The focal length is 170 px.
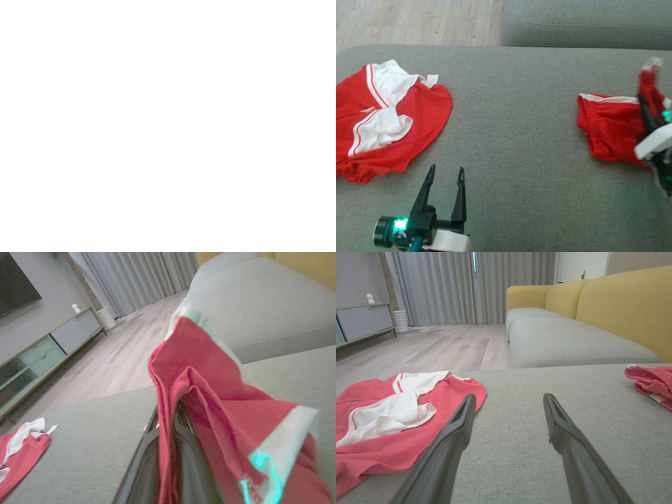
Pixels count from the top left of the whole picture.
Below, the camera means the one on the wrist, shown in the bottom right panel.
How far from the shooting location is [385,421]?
0.729 feet

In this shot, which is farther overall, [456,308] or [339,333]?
[456,308]

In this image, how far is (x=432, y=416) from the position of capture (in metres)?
0.262

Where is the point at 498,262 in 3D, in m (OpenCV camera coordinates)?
(-0.106, -2.118, 3.197)

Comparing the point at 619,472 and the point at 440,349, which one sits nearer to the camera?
the point at 619,472

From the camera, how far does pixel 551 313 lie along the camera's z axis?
182.9cm

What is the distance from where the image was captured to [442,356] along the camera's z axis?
1768mm

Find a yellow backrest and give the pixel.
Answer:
[634,304]

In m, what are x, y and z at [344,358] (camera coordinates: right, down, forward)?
(-1.704, -0.212, 1.808)

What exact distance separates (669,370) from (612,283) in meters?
1.043

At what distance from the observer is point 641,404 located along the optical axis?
10.50 inches

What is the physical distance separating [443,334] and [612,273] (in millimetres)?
2302

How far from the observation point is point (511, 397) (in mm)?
305

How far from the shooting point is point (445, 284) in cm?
332.6

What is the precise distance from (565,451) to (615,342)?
79.3cm

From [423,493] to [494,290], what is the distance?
3.757 metres

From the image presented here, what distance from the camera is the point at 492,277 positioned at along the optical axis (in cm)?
329.6
